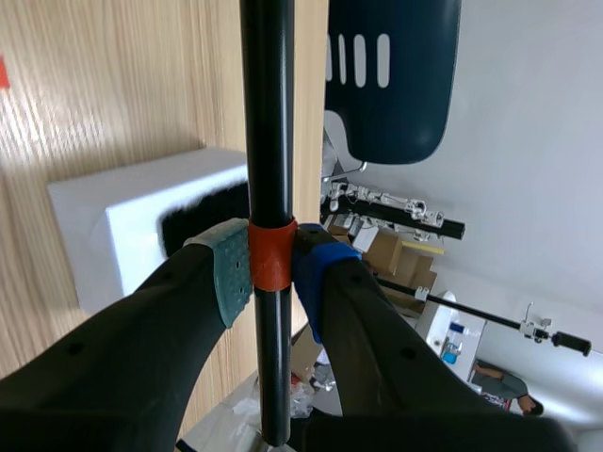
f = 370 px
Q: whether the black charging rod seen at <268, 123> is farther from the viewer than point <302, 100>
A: nope
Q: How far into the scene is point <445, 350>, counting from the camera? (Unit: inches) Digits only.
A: 88.5
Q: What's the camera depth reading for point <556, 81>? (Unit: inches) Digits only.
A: 45.4
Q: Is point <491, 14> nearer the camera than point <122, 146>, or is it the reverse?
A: point <122, 146>
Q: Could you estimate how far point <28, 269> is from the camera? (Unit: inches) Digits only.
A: 10.5
